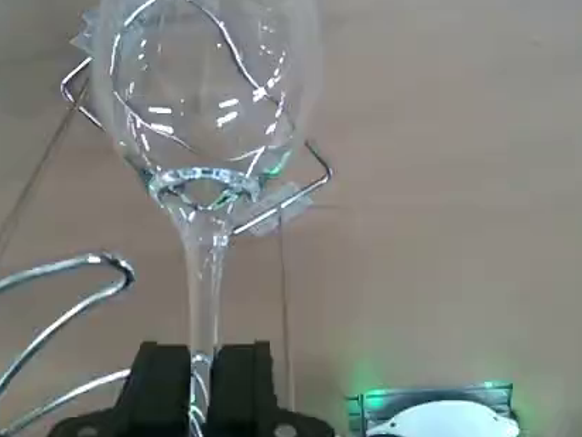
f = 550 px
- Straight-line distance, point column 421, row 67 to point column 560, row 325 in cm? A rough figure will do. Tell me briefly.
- About 36 cm, straight-line.
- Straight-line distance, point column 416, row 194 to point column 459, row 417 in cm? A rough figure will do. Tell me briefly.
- About 34 cm, straight-line.
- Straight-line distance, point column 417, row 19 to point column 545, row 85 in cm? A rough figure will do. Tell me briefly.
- About 11 cm, straight-line.
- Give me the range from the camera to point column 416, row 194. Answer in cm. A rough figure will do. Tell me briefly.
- The depth is 48 cm.
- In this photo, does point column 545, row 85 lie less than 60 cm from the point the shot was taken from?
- yes
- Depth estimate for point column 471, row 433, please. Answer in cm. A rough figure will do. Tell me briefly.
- It's roughly 67 cm from the lens.
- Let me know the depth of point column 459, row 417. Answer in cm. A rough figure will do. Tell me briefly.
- 68 cm from the camera.
